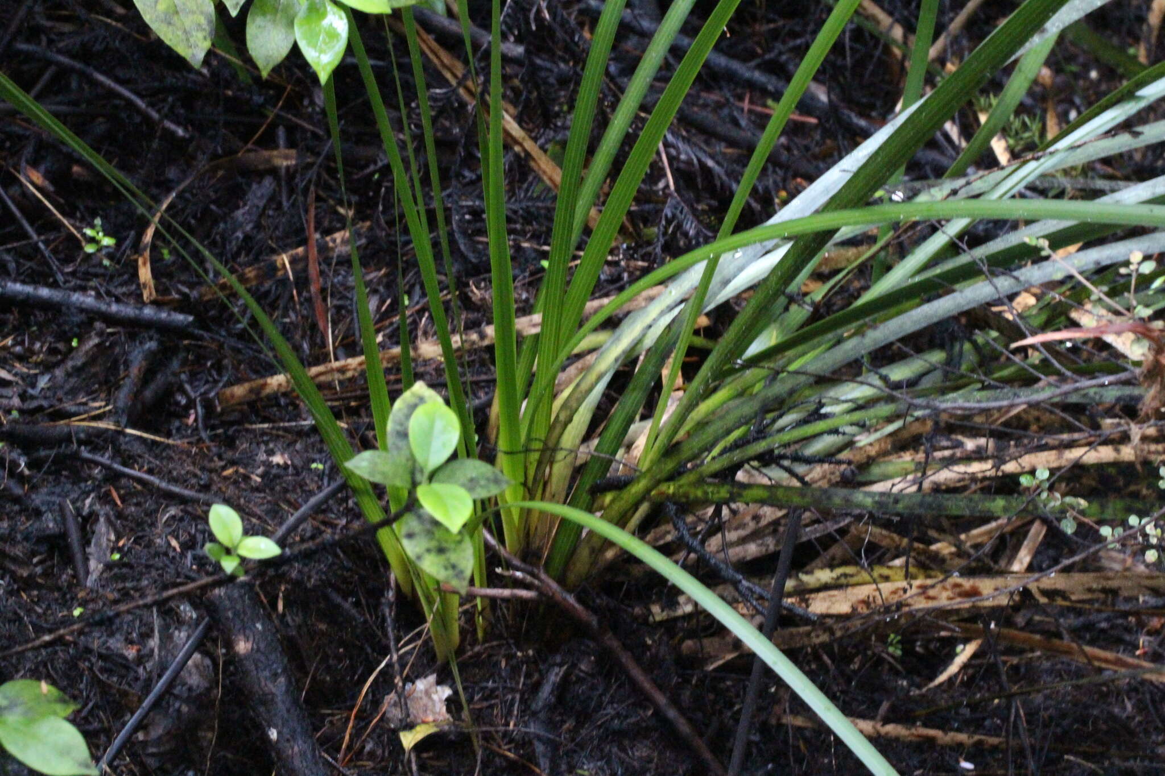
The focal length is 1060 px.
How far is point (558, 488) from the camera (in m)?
0.89
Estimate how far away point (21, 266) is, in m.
1.05
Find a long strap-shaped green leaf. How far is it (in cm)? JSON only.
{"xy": [414, 233], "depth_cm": 74.6}
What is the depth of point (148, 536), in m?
0.90
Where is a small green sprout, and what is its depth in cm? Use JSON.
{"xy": [430, 482], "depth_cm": 61.4}
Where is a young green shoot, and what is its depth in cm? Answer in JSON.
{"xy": [235, 541], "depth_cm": 65.2}
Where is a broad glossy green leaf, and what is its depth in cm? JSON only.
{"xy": [437, 548], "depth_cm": 60.8}
